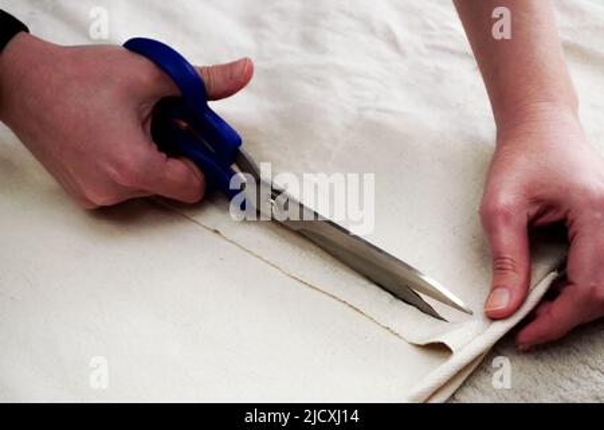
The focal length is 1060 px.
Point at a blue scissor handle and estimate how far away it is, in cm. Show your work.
Location: (192, 116)
Edges: (144, 38), (231, 195)
Apparent size = √((231 - 144)² + (195 - 38)²) = 179 px
Actual size ≈ 9.9 cm
Distance from the camera = focal length × actual size / apparent size = 1060 × 9.9 / 179 = 58.6 cm
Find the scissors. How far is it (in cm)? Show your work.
Location: (231, 159)
Edges: (124, 46), (440, 317)
Apparent size = √((440 - 124)² + (317 - 46)²) = 416 px
Actual size ≈ 22.7 cm
Distance from the camera = focal length × actual size / apparent size = 1060 × 22.7 / 416 = 57.8 cm
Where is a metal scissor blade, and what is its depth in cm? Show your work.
Location: (355, 250)
Edges: (239, 167), (470, 312)
Apparent size = √((470 - 239)² + (312 - 167)²) = 273 px
Actual size ≈ 14.1 cm
Distance from the camera = focal length × actual size / apparent size = 1060 × 14.1 / 273 = 54.7 cm
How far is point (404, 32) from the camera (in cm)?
68.7
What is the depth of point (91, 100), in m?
0.58
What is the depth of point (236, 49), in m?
0.69
